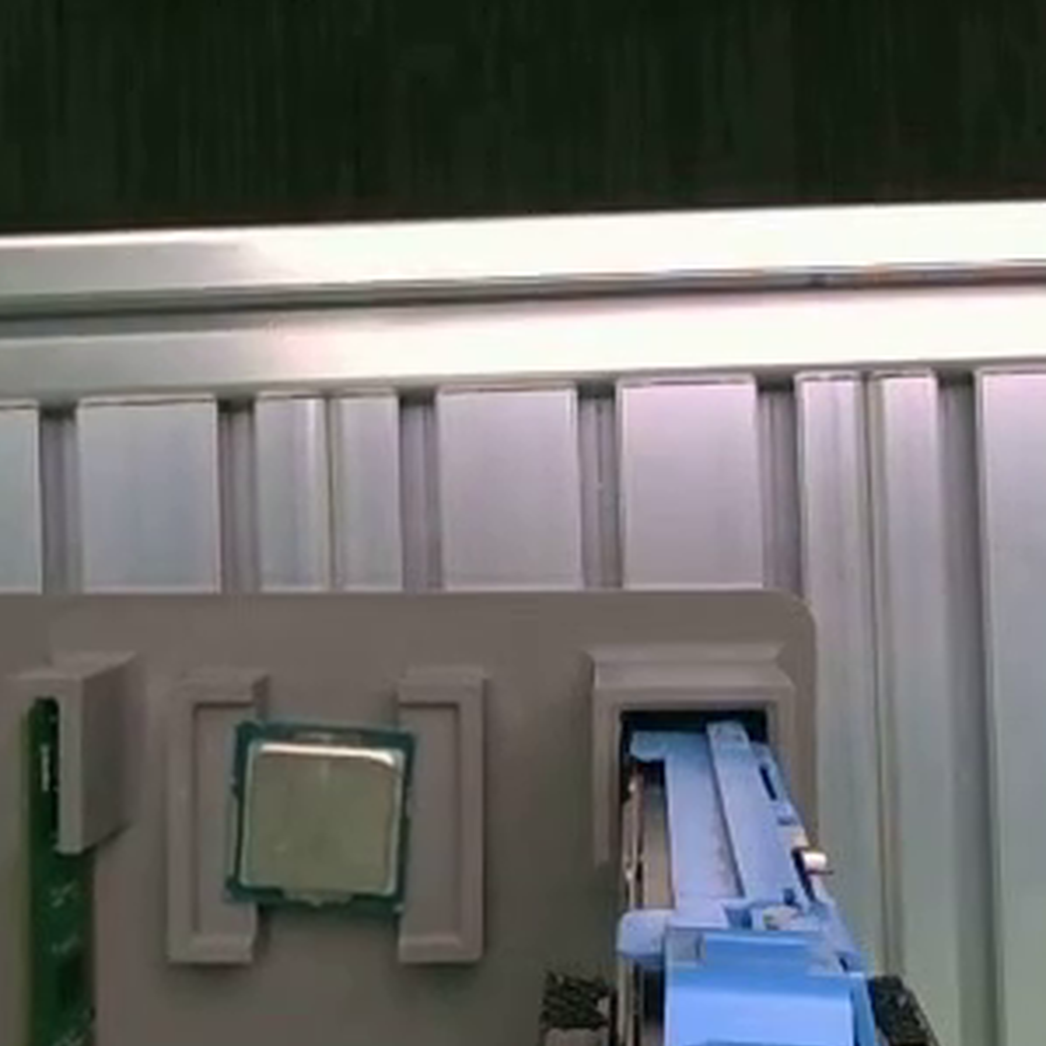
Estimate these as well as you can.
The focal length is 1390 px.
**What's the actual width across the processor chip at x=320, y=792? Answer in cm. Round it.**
Close to 3 centimeters.

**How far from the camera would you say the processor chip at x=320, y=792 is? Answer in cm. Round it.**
About 28 centimeters from the camera.

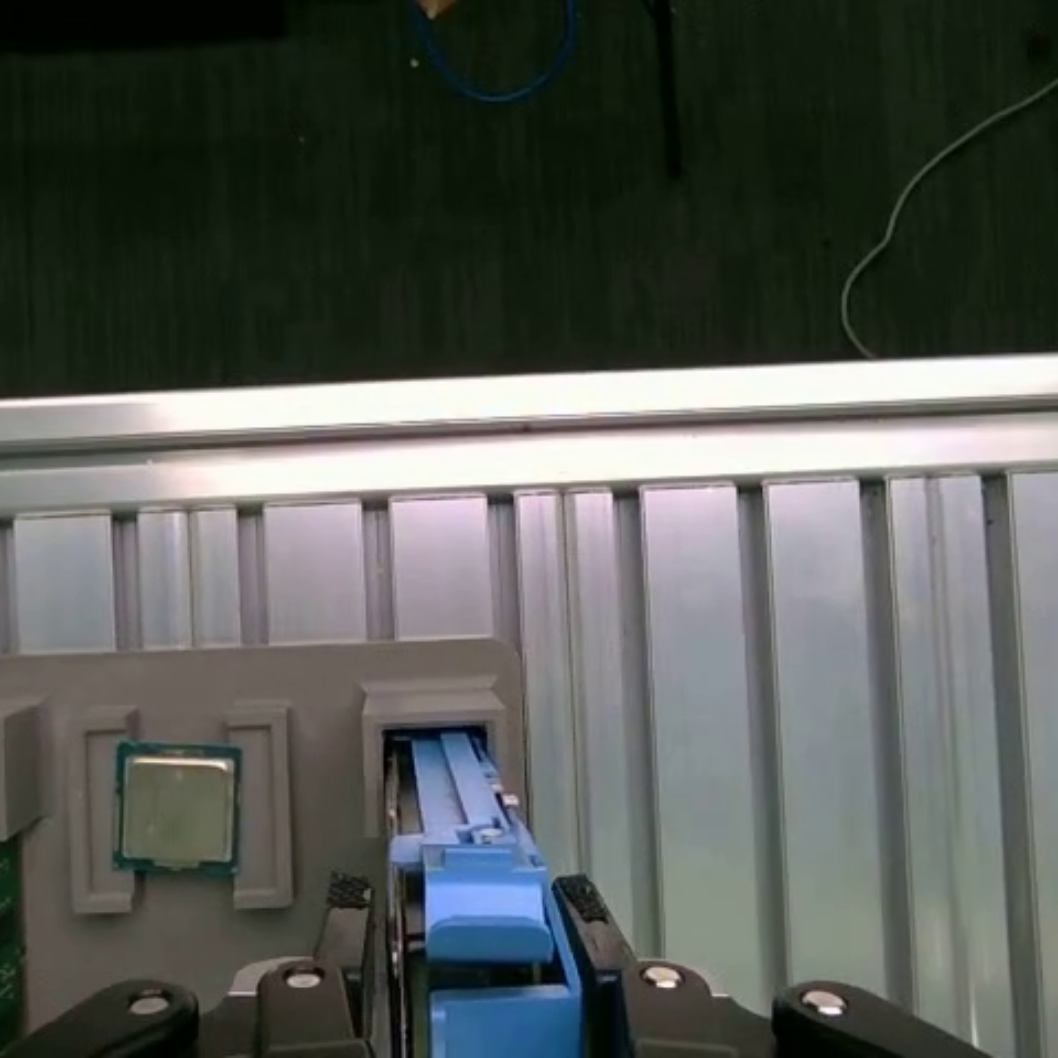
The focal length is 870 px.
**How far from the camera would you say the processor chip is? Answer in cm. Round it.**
About 25 centimeters from the camera.

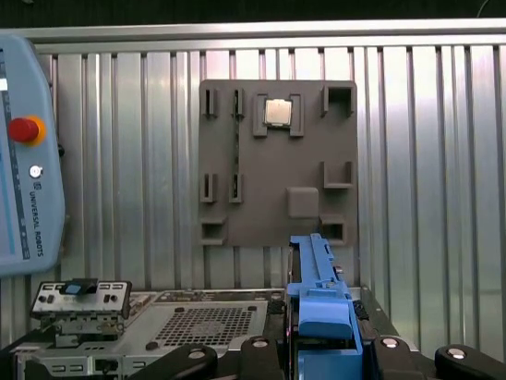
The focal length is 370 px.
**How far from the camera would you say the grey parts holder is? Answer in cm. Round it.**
About 47 centimeters from the camera.

